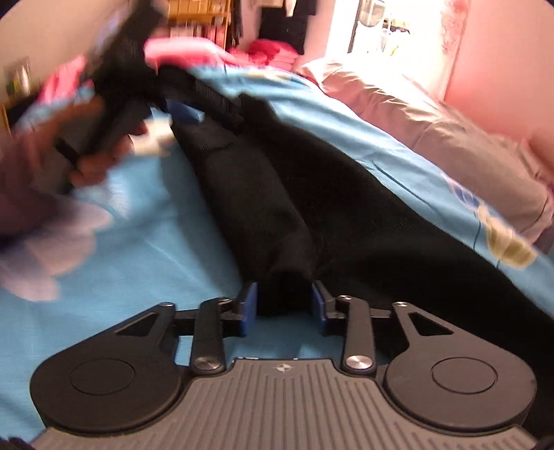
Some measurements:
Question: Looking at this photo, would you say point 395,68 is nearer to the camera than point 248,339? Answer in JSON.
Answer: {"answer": false}

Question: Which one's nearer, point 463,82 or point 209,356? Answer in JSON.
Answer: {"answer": "point 209,356"}

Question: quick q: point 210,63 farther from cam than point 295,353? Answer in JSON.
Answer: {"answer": true}

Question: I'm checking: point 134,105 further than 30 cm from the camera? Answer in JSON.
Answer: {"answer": false}

